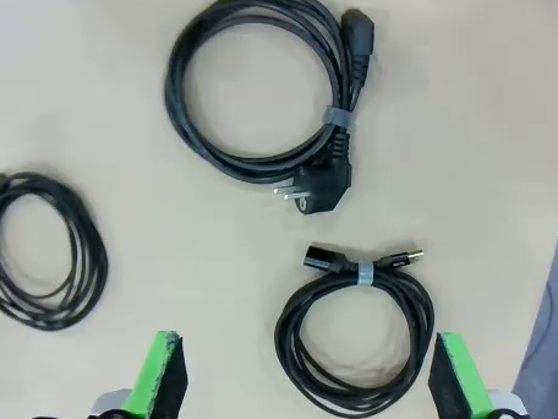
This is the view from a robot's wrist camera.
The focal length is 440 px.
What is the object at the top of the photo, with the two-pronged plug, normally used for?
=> It is normally used to supply mains electricity to an electrical device.
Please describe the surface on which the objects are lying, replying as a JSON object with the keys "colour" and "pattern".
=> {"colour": "off-white", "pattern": "plain"}
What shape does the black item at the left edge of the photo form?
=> An oval loop
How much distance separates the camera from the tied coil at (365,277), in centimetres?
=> 33.1 centimetres
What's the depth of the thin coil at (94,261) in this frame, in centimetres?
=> 37.6 centimetres
